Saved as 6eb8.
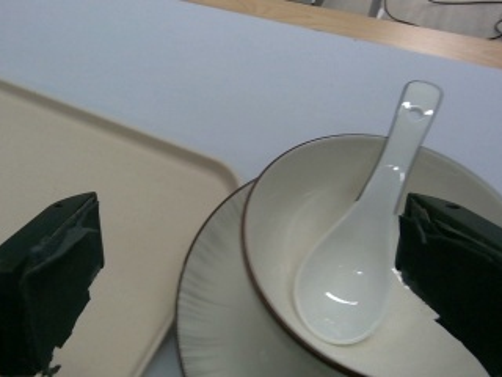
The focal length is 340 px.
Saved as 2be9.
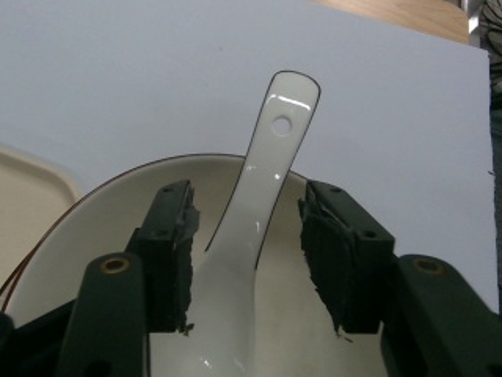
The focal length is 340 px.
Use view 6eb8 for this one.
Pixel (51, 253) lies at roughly 6.6 cm from the camera.
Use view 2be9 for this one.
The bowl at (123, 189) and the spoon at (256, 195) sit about 4.4 cm from each other.
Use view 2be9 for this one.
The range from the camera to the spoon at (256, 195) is 11.2 cm.
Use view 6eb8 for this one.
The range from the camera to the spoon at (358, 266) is 17.8 cm.
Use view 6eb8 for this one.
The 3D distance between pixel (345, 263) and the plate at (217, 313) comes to 7.2 cm.
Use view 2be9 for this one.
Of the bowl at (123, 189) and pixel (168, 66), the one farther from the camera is pixel (168, 66).
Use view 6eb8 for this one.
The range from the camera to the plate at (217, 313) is 18.2 cm.
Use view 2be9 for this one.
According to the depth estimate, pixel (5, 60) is 21.9 cm from the camera.
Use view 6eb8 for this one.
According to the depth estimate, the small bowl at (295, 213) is 18.4 cm from the camera.
